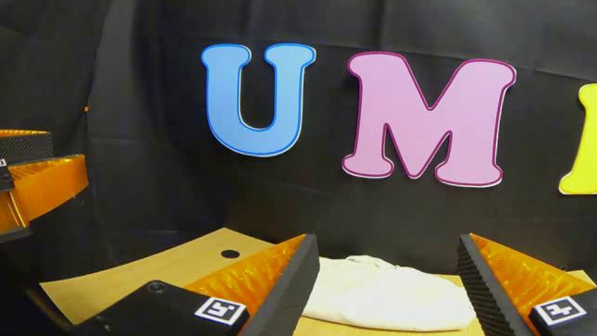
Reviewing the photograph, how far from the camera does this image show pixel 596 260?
1.721 feet

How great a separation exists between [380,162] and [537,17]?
558 mm

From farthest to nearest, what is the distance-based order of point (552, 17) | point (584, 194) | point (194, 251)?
point (194, 251) → point (584, 194) → point (552, 17)

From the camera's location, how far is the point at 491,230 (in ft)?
2.06

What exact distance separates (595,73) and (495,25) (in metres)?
0.31

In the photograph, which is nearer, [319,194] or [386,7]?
[386,7]

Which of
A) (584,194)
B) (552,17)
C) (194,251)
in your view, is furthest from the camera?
(194,251)

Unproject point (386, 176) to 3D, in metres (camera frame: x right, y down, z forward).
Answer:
(0.204, 0.025, 0.678)

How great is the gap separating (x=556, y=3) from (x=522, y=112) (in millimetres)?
343

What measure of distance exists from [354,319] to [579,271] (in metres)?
0.70

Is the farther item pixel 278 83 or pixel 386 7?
pixel 278 83

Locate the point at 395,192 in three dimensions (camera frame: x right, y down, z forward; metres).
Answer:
(0.229, 0.073, 0.686)

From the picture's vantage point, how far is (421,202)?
67.0 cm

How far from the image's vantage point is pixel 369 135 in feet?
2.15

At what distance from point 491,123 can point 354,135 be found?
1.047 feet

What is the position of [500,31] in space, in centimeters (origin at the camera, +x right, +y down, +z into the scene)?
(43.6, -33.5, 47.6)

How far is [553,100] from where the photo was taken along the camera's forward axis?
0.47 metres

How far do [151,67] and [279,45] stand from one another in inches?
16.43

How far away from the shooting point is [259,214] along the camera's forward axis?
86.7 cm

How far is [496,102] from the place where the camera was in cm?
52.3

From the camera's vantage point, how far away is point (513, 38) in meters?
0.47

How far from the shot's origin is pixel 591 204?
19.60 inches

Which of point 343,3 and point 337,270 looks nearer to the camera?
point 343,3
